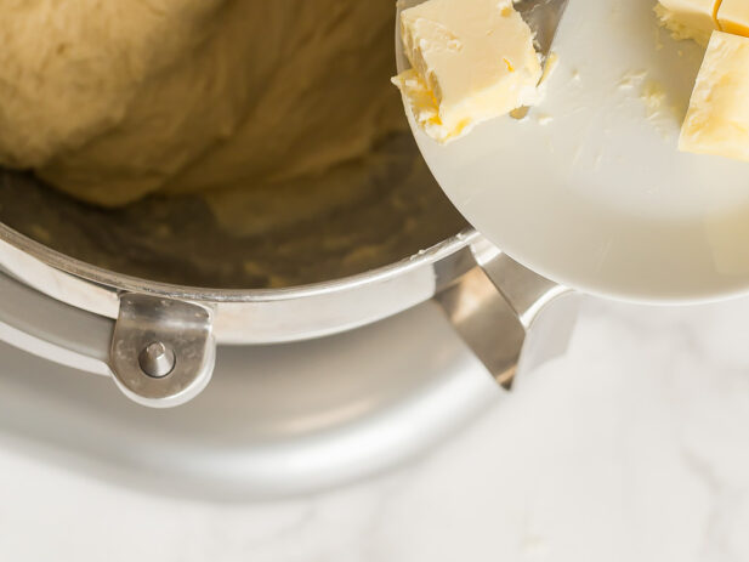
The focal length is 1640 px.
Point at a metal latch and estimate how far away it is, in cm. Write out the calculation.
Position in the image: (160, 348)
Edge pixels: (146, 294), (175, 403)
Span in pixels = sqrt((175 - 146)**2 + (403 - 294)**2) = 113 px
Physical span ~ 3.8 cm
Distance from the camera = focal length * physical span / span in pixels = 1640 * 3.8 / 113 = 55.2 cm
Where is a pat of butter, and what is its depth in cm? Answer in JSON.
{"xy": [466, 58], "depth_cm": 51.6}
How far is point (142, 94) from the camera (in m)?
0.694
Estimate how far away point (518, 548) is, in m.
0.664
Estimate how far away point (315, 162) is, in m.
0.691
